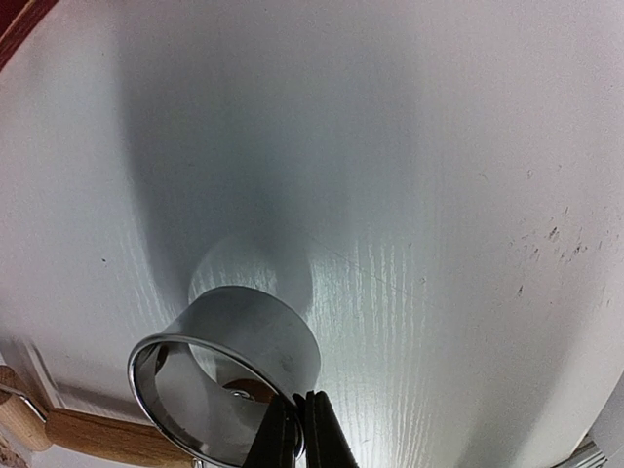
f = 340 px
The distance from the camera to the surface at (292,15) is 9.7 cm.
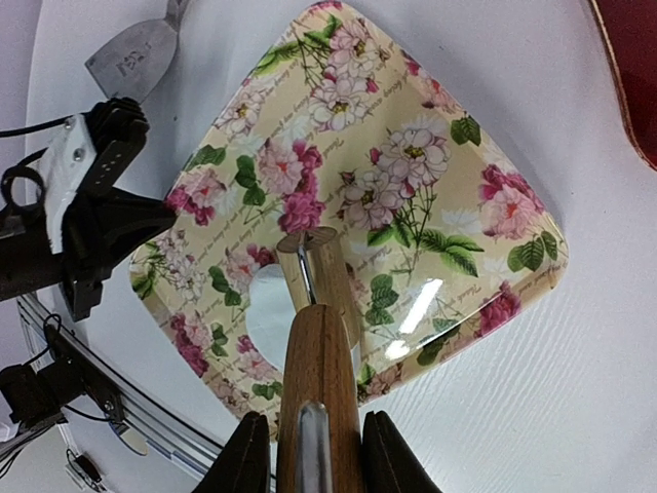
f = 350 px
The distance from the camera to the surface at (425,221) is 19.8 cm.
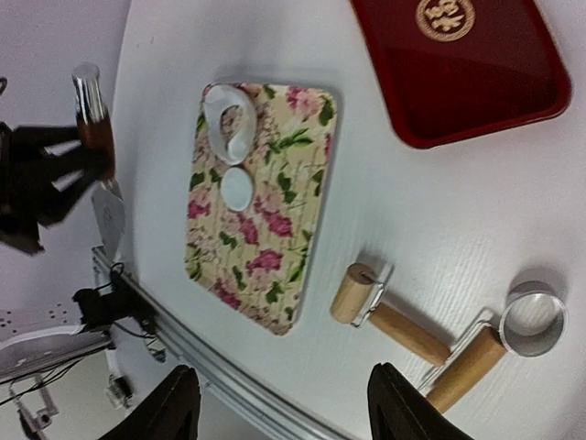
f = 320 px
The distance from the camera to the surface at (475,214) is 24.3 cm.
